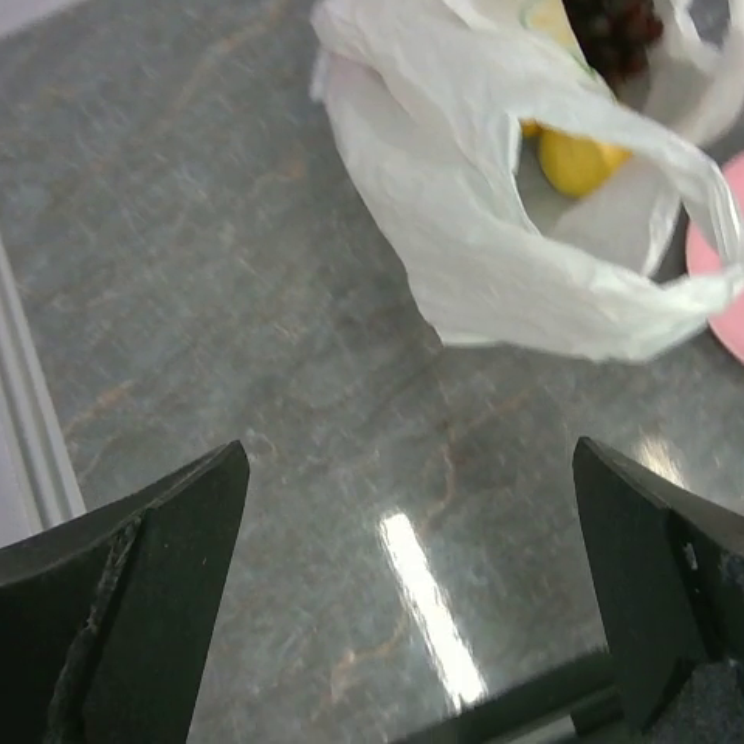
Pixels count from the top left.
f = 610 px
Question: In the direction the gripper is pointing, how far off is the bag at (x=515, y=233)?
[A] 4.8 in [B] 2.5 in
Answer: [A]

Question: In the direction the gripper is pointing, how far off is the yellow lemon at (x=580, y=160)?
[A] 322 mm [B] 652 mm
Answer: [A]

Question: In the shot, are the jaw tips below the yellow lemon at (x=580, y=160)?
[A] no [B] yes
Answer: [B]

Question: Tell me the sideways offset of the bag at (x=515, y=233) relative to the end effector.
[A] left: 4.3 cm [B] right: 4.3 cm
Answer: [B]

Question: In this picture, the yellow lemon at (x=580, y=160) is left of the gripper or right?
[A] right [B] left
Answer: [A]

